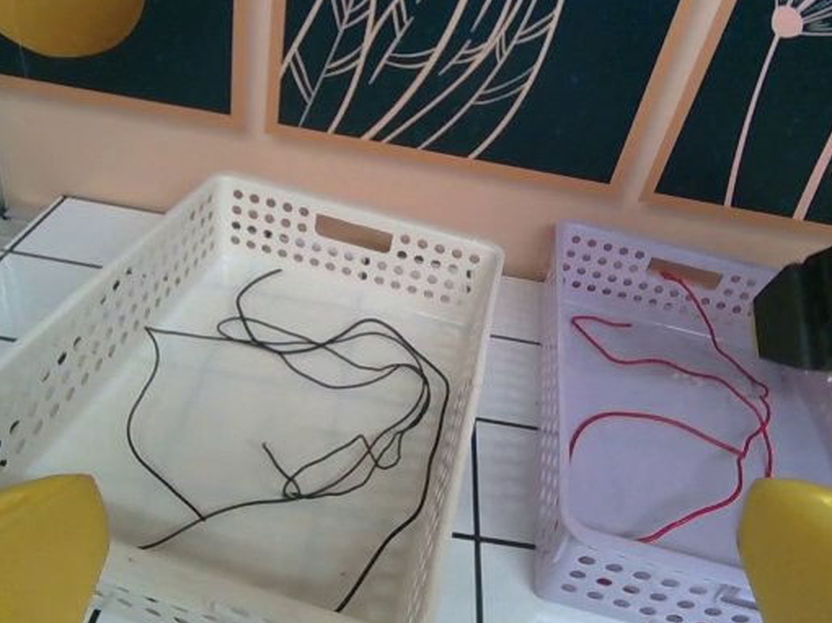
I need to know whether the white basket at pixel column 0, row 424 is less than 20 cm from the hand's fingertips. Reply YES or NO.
NO
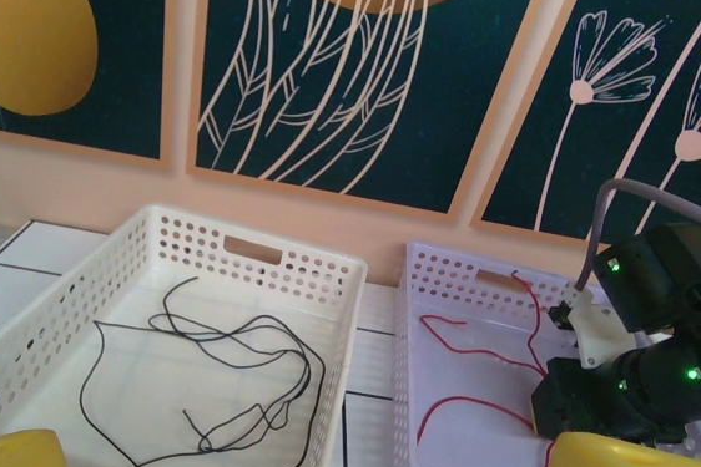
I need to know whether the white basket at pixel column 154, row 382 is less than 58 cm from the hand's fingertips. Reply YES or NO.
YES
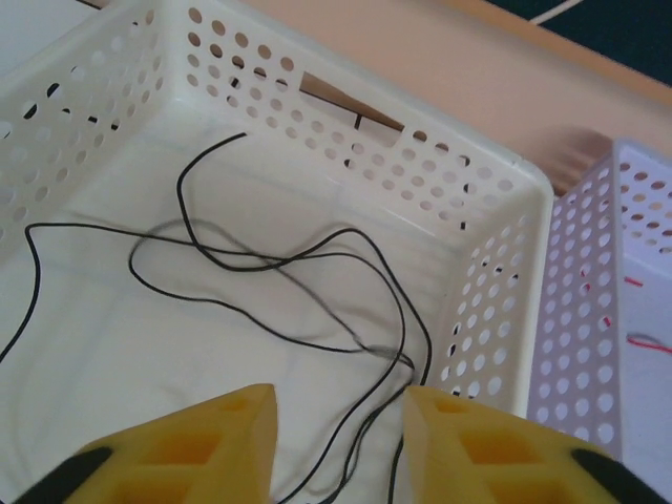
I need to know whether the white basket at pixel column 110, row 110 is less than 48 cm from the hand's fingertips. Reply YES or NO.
YES
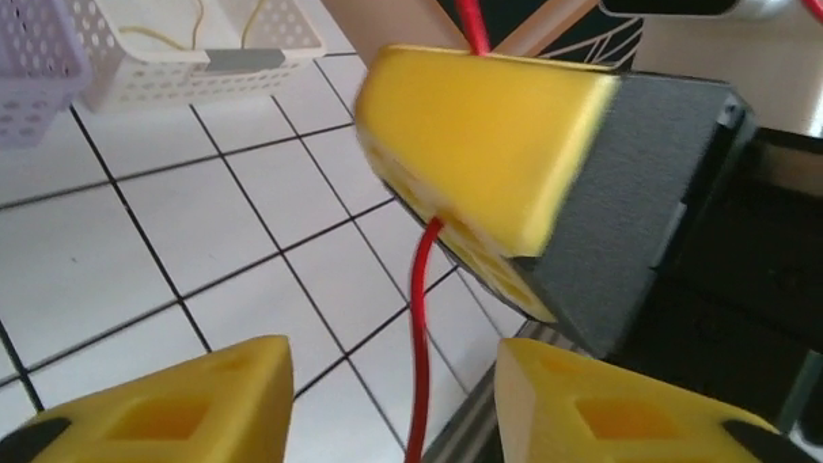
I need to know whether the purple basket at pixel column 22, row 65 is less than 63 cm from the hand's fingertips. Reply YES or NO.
YES
